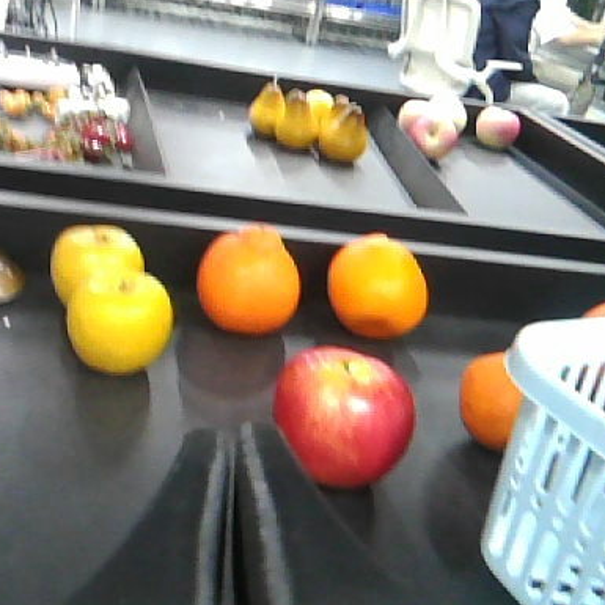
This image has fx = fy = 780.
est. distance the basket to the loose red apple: 6.5 inches.
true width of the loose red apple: 4.1 inches.
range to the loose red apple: 21.8 inches.
